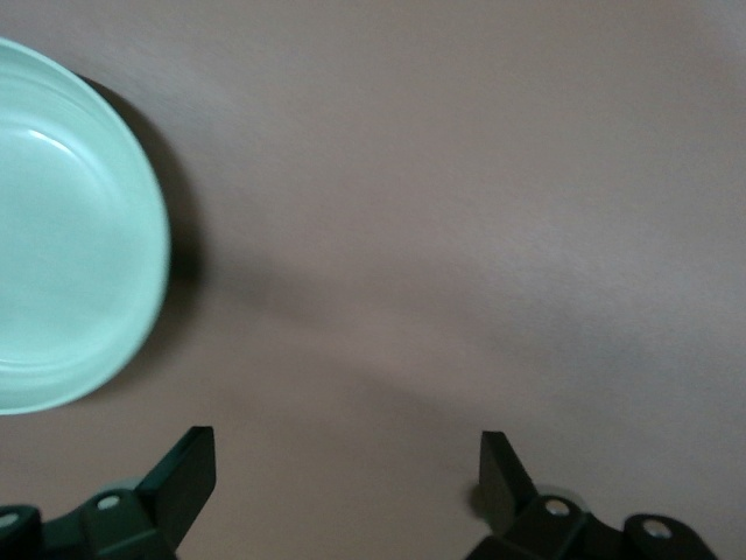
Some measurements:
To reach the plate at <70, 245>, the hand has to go left.
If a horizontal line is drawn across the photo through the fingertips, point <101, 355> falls above it.
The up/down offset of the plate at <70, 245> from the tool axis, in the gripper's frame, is 7.6 cm up.
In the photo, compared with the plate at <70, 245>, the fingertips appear lower.
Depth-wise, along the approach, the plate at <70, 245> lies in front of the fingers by 9.8 cm.
